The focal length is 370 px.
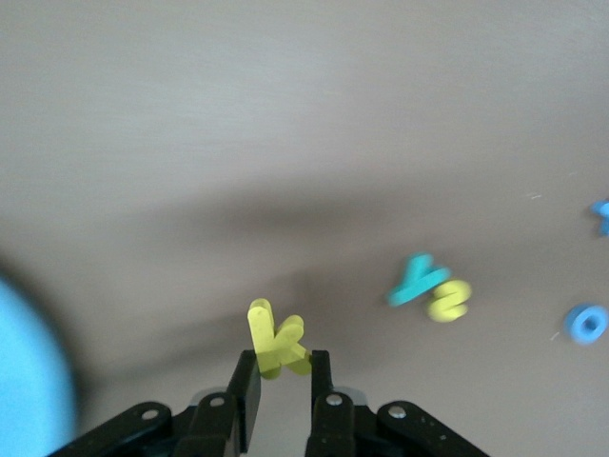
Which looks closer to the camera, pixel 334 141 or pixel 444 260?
pixel 334 141

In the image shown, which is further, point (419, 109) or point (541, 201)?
point (541, 201)

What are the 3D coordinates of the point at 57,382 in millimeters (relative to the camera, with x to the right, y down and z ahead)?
(-129, 77, 189)

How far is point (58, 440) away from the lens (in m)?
0.196

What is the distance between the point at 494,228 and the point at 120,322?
0.227 meters

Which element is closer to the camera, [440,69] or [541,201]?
[440,69]

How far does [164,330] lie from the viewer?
0.692ft

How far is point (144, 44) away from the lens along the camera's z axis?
0.182 m

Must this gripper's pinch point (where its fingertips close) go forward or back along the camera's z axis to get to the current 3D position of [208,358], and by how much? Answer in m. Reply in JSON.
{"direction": "forward", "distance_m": 0.054}

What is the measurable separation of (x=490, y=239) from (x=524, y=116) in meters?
0.075

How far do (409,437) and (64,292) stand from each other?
0.191m

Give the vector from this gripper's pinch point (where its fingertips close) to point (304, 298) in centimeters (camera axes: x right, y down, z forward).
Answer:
(0.8, -2.3, 5.4)

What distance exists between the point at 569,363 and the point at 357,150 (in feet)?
0.689

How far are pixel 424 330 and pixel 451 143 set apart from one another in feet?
0.380

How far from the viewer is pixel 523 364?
0.812 feet

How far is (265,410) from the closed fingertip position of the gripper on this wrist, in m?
0.083

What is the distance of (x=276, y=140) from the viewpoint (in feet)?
0.653

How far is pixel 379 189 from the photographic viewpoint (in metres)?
0.212

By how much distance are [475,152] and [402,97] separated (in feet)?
0.180

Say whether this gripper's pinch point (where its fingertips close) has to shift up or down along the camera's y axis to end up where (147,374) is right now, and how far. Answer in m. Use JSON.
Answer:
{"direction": "down", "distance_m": 0.021}

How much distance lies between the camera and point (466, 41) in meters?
0.202

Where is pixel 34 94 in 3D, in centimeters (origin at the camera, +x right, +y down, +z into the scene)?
(-13.4, -6.8, 18.0)

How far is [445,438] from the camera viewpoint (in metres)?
0.097

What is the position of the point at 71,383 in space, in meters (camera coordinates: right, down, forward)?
(-0.134, 0.086, 0.208)

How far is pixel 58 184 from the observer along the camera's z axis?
0.189 m
